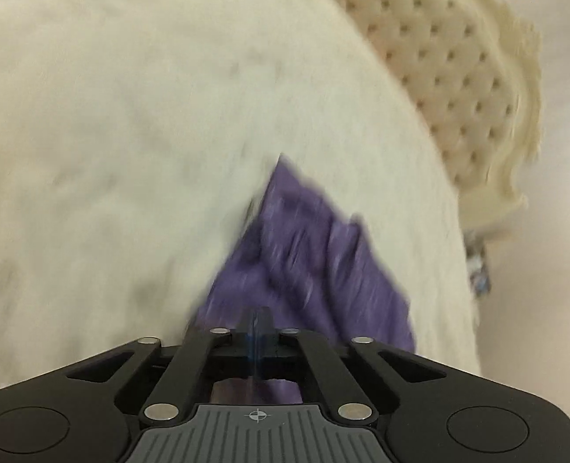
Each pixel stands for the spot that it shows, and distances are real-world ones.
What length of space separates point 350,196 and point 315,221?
18.2 centimetres

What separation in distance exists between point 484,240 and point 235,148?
1899 millimetres

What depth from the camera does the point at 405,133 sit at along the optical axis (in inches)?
47.93

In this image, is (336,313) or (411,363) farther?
(336,313)

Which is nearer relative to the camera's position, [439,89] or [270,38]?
[270,38]

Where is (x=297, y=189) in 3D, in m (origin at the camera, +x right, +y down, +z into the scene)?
(0.017, -0.057, 0.438)

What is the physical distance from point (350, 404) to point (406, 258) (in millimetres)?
687

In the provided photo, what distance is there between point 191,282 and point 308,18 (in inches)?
39.33

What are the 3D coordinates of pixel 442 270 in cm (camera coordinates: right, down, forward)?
(47.9, 11.4, 90.4)

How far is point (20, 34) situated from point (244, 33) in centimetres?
40.9

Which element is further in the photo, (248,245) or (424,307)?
(424,307)

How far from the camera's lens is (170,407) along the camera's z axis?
60 mm

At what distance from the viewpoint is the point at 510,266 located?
5.591ft

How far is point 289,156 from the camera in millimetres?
484

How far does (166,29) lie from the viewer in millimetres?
311

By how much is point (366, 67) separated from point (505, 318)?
5.681ft

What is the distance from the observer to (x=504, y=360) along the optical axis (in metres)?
1.606

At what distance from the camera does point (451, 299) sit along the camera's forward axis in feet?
2.866

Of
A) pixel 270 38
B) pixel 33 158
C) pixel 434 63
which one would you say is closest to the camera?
pixel 33 158

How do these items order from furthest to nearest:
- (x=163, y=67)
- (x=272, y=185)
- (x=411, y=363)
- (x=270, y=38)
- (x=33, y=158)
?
(x=270, y=38), (x=272, y=185), (x=163, y=67), (x=33, y=158), (x=411, y=363)

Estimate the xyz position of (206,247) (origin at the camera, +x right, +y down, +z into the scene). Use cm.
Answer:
(-7.3, 1.5, 29.6)

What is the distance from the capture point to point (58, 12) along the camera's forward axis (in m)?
0.188

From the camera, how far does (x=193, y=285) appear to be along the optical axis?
271 millimetres
